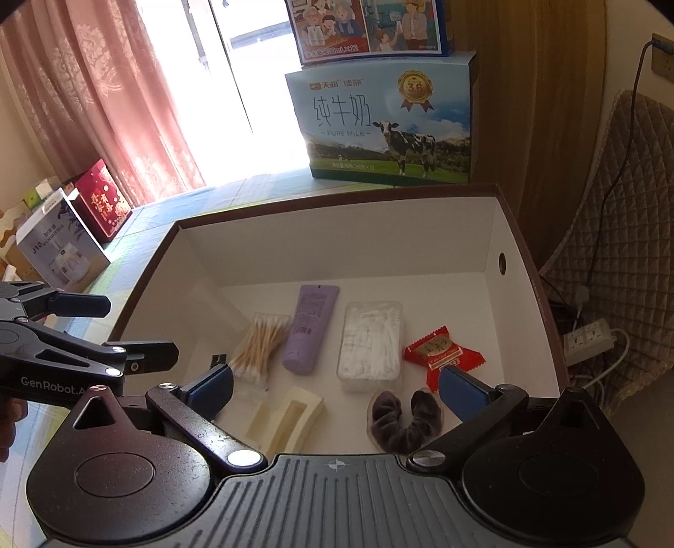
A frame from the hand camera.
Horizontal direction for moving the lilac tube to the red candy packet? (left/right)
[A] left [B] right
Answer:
B
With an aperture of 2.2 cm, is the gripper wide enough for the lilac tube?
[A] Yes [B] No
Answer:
B
